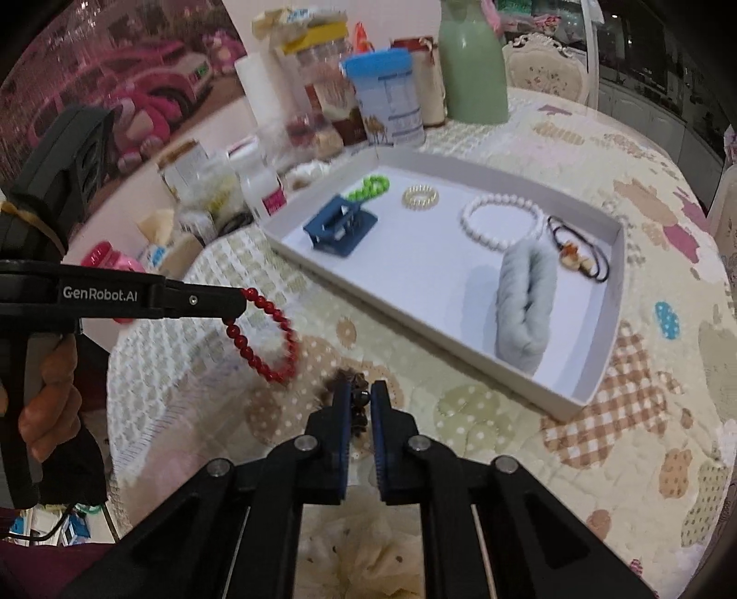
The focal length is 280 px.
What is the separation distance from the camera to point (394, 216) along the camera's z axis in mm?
291

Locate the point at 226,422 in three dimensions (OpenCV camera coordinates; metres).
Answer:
(-0.108, 0.089, 0.206)

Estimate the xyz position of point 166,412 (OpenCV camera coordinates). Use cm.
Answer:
(-19.0, 9.8, 22.6)

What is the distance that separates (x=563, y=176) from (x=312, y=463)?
42.6 centimetres

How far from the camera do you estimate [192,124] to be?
1.149 feet

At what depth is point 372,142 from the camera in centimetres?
40.3

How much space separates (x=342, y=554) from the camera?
11.1 cm

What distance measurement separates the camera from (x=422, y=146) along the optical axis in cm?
38.7

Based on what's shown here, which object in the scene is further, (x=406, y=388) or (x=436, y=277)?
(x=436, y=277)

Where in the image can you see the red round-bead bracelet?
[271, 331]

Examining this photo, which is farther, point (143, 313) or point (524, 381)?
point (524, 381)

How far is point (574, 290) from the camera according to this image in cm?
18.5

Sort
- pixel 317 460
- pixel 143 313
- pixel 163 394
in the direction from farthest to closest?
pixel 163 394 → pixel 143 313 → pixel 317 460

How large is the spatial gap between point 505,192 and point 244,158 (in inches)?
11.86

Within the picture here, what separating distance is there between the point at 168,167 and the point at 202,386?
33.3 centimetres

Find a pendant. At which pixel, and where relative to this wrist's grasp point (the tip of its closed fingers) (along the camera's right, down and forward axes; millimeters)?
(580, 258), offset (203, -88, 63)

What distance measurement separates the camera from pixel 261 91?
0.363 m

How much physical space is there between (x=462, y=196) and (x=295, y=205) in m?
0.195

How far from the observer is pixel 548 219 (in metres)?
0.226
